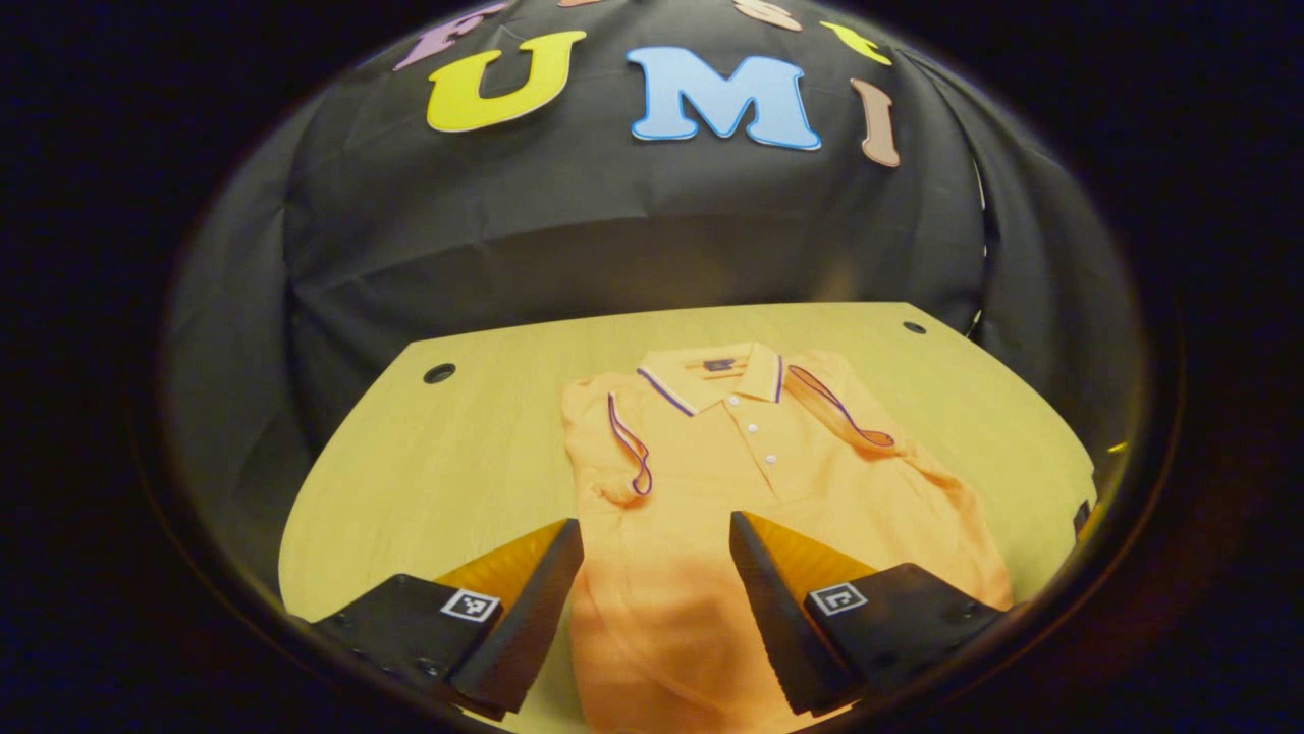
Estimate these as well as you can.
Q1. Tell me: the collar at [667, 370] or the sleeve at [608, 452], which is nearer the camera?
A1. the sleeve

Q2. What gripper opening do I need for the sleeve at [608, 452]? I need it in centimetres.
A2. around 6.6 centimetres

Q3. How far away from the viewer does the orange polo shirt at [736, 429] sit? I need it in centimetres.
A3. around 29.6 centimetres

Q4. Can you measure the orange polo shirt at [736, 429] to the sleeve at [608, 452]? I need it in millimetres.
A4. around 120 millimetres

